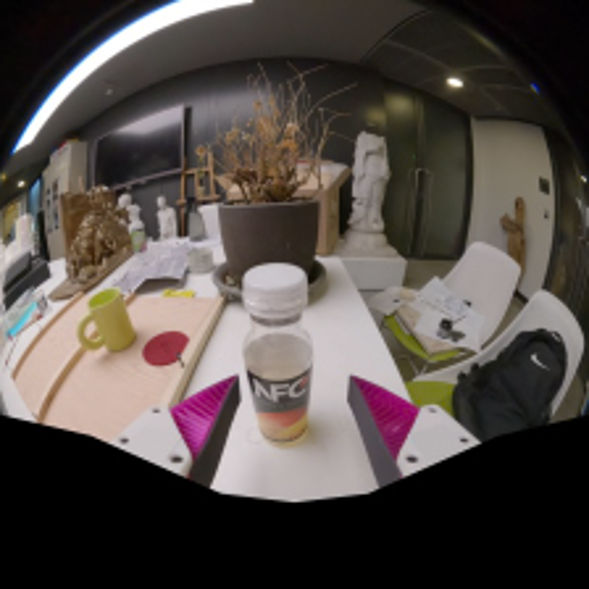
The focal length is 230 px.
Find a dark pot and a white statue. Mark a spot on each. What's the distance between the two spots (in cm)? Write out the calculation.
Dark pot: at (253, 235), depth ≈ 41.2 cm
White statue: at (166, 216), depth ≈ 203.0 cm
Gap in the image plane ≈ 144.3 cm
Depth gap = 203.0 − 41.2 = 161.8 cm
Straight-line distance = √(gap in the image plane² + depth gap²) = √(144.3² + 161.8²) = 216.8 cm
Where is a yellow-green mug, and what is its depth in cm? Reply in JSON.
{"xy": [109, 314], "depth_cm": 28.8}
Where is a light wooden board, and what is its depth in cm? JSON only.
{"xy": [111, 385], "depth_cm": 24.4}
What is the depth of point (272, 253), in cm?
43.3
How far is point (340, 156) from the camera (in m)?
2.23
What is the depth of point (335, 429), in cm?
22.7
